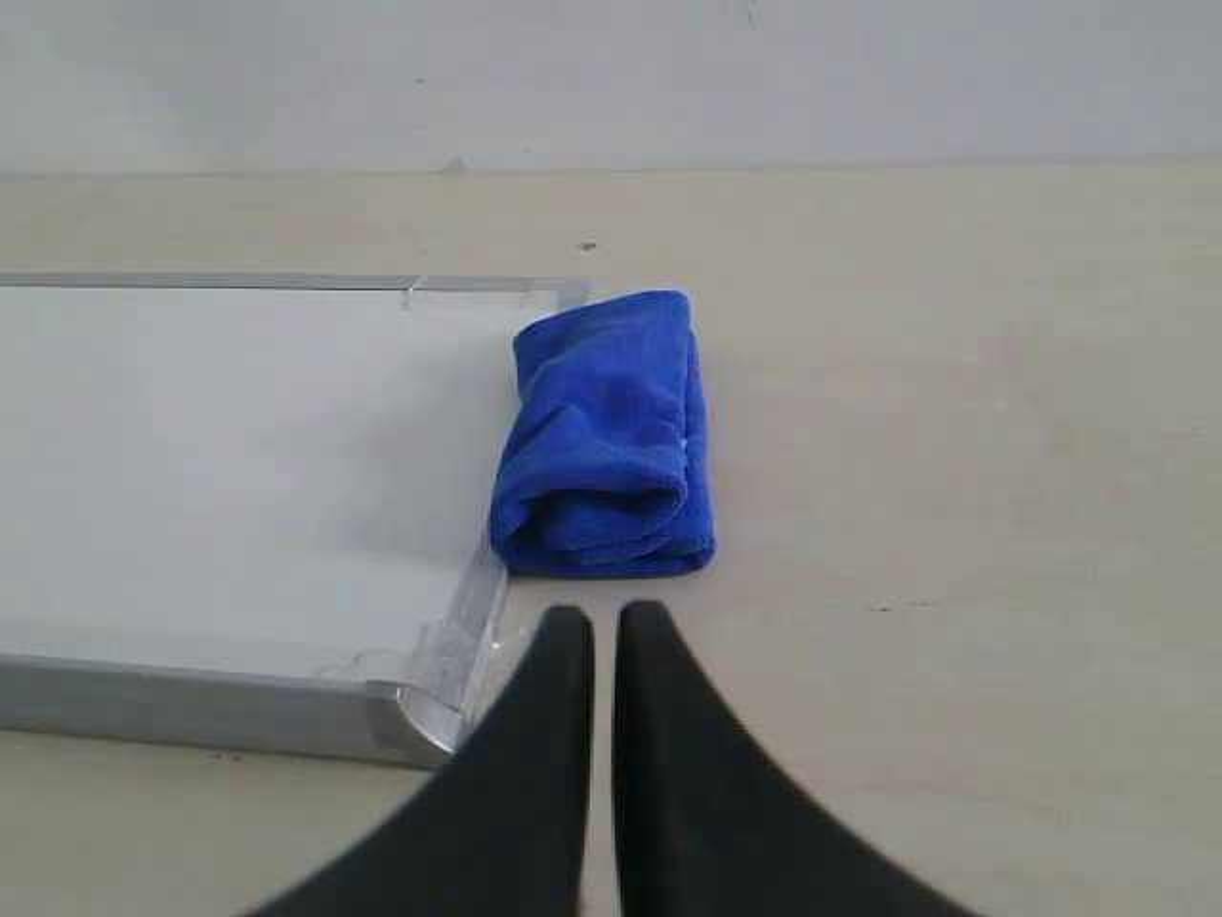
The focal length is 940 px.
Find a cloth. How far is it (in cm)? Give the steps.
Location: (606, 436)
Edges: (508, 434), (707, 434)
Span in pixels = 707 - 508 = 199 px
Real span ~ 8.5 cm
Depth = focal length * real span / span in pixels = 940 * 8.5 / 199 = 40.2 cm
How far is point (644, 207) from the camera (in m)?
0.618
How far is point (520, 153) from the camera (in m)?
0.670
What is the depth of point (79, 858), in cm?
28.8
